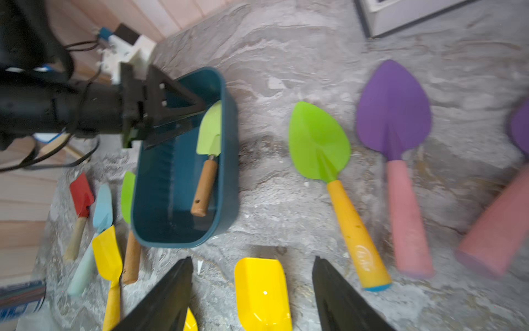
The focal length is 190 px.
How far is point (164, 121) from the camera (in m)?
0.22
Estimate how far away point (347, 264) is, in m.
0.21
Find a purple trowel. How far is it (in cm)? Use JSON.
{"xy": [398, 137], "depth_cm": 21.2}
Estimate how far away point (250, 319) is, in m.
0.23
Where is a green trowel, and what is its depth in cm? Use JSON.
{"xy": [328, 171], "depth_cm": 23.0}
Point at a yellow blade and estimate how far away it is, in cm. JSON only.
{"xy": [261, 293], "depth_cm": 23.0}
